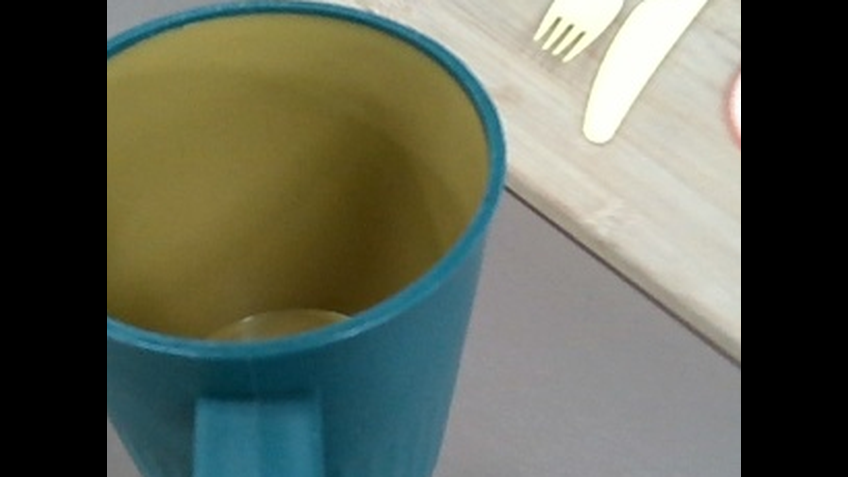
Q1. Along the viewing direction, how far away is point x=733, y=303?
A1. About 336 millimetres from the camera.

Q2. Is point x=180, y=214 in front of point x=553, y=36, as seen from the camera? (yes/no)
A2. Yes.

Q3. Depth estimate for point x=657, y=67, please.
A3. The camera is 364 millimetres from point x=657, y=67.

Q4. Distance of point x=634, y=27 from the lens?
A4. 366 millimetres from the camera.

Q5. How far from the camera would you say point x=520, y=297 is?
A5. Maybe 345 millimetres.

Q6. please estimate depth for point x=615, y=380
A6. It's about 336 millimetres away.

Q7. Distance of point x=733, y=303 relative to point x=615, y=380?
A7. The distance is about 56 millimetres.

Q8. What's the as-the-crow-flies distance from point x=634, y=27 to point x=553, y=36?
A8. ~34 millimetres

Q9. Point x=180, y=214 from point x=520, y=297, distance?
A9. ~199 millimetres

